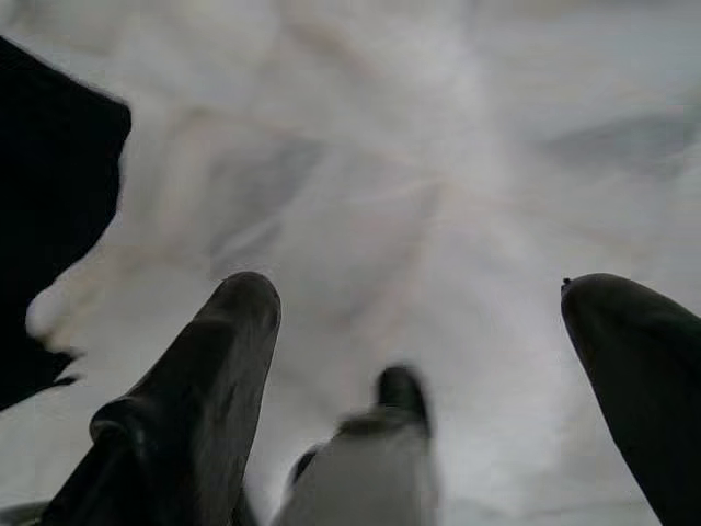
> Estimate the real-world distance between the spot at pixel <694, 431> and the spot at pixel <277, 244>.
0.585 m
> What's the distance to the spot at pixel <405, 352> from the camera position?
0.569 m
> Work out how far the spot at pixel <211, 86> is from the spot at pixel <405, 352>.
0.527 m
